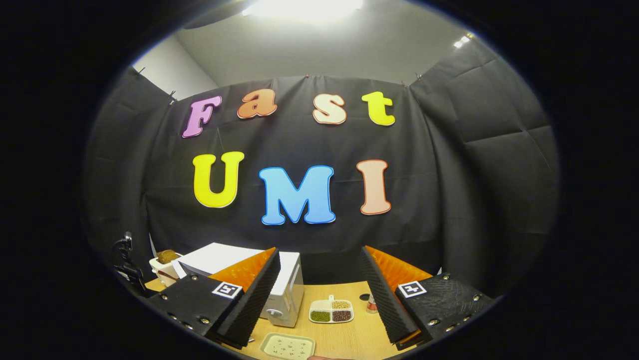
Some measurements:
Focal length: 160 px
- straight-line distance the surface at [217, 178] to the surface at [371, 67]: 209.6cm.
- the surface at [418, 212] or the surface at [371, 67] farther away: The surface at [371, 67].
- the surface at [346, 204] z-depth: 69.0cm.
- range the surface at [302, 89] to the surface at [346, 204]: 73.7cm.
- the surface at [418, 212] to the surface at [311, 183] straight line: 53.8cm.
